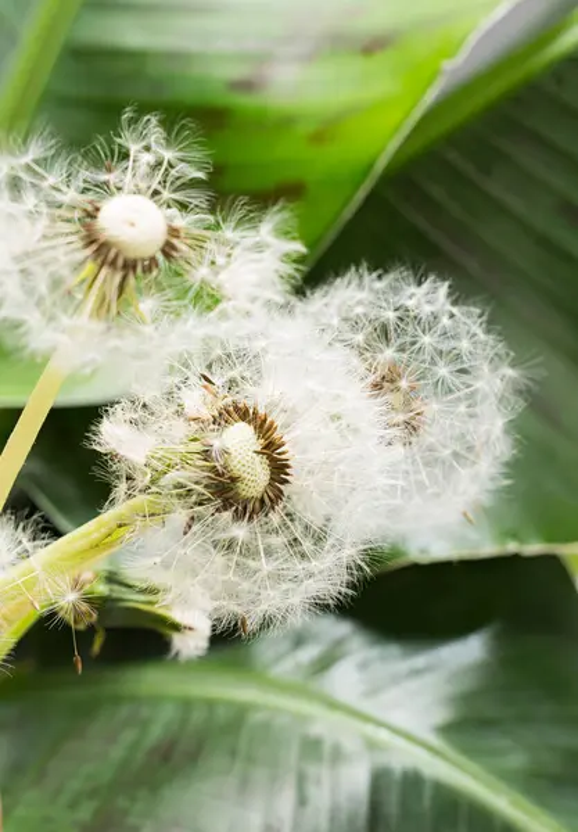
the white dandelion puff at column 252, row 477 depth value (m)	0.191
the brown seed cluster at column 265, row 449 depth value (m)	0.195
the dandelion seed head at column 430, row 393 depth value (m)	0.231
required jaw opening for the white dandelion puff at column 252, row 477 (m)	0.046
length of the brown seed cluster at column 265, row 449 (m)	0.016
